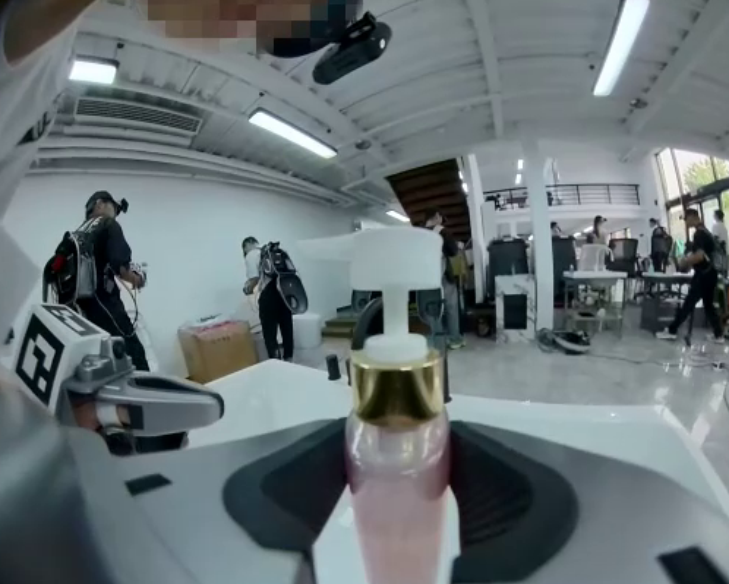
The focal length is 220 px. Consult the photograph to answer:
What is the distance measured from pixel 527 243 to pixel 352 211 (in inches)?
148.73

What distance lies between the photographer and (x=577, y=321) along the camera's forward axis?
197.1 cm

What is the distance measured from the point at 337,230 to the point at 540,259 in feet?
12.455

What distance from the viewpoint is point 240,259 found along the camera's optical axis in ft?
9.942

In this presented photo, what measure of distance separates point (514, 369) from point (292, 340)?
7.923 ft

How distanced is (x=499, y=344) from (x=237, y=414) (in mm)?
2615

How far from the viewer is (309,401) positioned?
71.2 centimetres

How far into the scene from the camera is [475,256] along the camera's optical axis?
3091 millimetres

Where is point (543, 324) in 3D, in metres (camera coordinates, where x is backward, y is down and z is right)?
(-2.292, 0.404, 2.352)

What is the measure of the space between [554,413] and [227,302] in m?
3.399

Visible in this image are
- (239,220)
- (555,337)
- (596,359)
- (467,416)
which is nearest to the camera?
(467,416)

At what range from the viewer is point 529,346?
6.619ft

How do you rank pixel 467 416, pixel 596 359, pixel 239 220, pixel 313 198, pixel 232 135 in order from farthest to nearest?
1. pixel 313 198
2. pixel 239 220
3. pixel 232 135
4. pixel 596 359
5. pixel 467 416

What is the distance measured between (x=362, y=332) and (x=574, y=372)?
208.6cm

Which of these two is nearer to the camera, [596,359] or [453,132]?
[596,359]

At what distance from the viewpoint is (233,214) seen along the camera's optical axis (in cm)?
291.4

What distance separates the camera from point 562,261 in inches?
90.27

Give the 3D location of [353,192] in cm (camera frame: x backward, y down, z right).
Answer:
(-406.1, -189.3, -24.4)

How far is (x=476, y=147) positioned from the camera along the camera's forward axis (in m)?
2.571

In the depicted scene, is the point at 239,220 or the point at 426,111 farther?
the point at 239,220

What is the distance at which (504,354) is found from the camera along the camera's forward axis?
1.957m

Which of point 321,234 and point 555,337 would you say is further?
point 321,234

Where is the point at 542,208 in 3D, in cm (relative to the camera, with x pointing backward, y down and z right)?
(-219.6, -114.1, 224.2)
